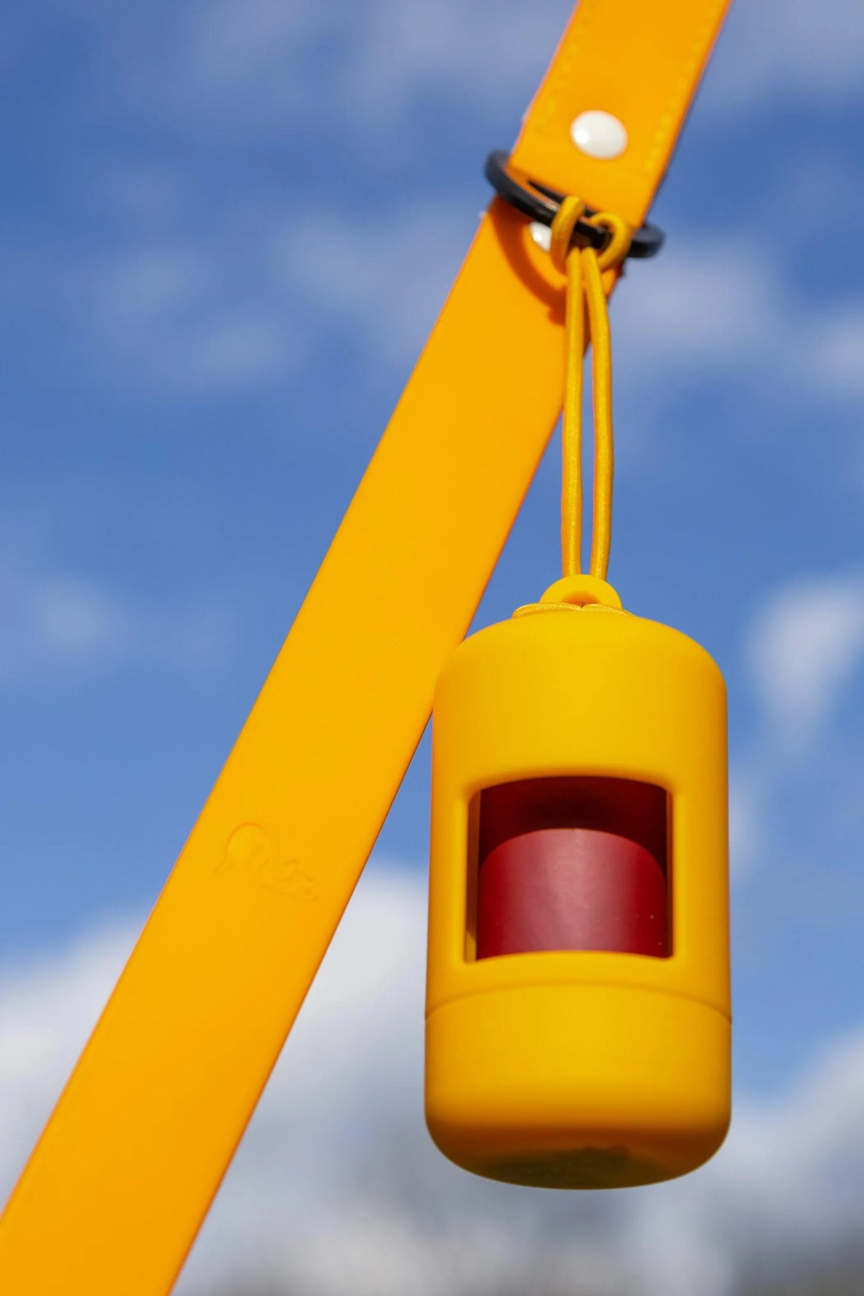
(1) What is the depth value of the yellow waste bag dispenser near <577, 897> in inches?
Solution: Approximately 13.2 inches.
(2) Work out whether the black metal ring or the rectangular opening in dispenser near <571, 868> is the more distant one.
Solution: The black metal ring.
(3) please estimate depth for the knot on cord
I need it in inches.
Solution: Approximately 15.6 inches.
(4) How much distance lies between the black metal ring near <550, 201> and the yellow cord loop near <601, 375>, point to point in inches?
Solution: Approximately 1.4 inches.
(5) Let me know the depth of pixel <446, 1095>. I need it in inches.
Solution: Approximately 13.0 inches.
